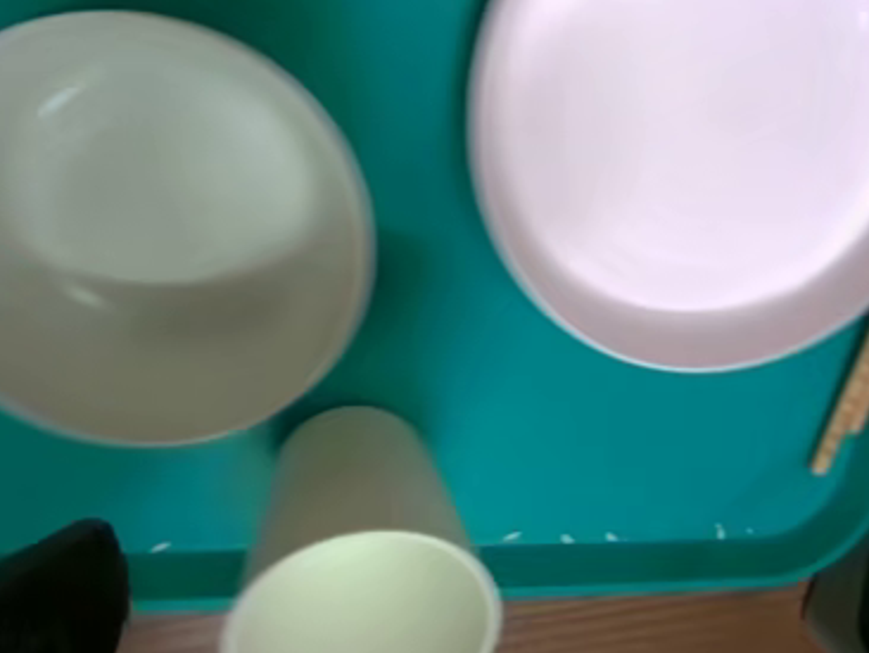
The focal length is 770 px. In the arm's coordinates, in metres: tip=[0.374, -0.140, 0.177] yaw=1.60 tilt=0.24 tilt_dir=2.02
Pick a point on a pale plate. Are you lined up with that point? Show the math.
Pale plate: at (739, 41)
Spot straight below the gripper: (377, 207)
Offset right in the image ≈ 0.125 m
Offset up in the image ≈ 0.053 m
Image right, in the arm's axes = (cos(yaw), sin(yaw)) = (cos(1.60), sin(1.60)) = (-0.029, 1.000)
Image up, in the arm's axes = (-sin(yaw), cos(yaw)) = (-1.000, -0.029)
Move = offset right × image right + offset up × image up = 0.125 × (-0.029, 1.000) + 0.053 × (-1.000, -0.029) = (-0.057, 0.123) m
New position = tip + move = (0.374, -0.140) + (-0.057, 0.123) = (0.317, -0.017) m
Length of the move = √((-0.057)² + 0.123²) = 0.136 m
Lined up (within 0.02 m)? 0.136 ≥ 0.02, so no
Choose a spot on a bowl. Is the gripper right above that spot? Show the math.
Bowl: at (127, 219)
Spot straight below the gripper: (377, 207)
Offset right in the image ≈ -0.079 m
Offset up in the image ≈ 0.000 m
Image right, in the arm's axes = (cos(yaw), sin(yaw)) = (cos(1.60), sin(1.60)) = (-0.029, 1.000)
Image up, in the arm's axes = (-sin(yaw), cos(yaw)) = (-1.000, -0.029)
Move = offset right × image right + offset up × image up = -0.079 × (-0.029, 1.000) + 0.000 × (-1.000, -0.029) = (0.002, -0.079) m
New position = tip + move = (0.374, -0.140) + (0.002, -0.079) = (0.376, -0.219) m
Length of the move = √(0.002² + (-0.079)²) = 0.079 m
Lined up (within 0.02 m)? 0.079 ≥ 0.02, so no
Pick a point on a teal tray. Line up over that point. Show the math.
Teal tray: at (632, 485)
Spot straight below the gripper: (377, 207)
Offset right in the image ≈ 0.101 m
Offset up in the image ≈ -0.127 m
Image right, in the arm's axes = (cos(yaw), sin(yaw)) = (cos(1.60), sin(1.60)) = (-0.029, 1.000)
Image up, in the arm's axes = (-sin(yaw), cos(yaw)) = (-1.000, -0.029)
Move = offset right × image right + offset up × image up = 0.101 × (-0.029, 1.000) + (-0.127) × (-1.000, -0.029) = (0.124, 0.105) m
New position = tip + move = (0.374, -0.140) + (0.124, 0.105) = (0.498, -0.035) m
Length of the move = √(0.124² + 0.105²) = 0.162 m
Lined up to begin with (within 0.02 m)? 0.162 ≥ 0.02, so no
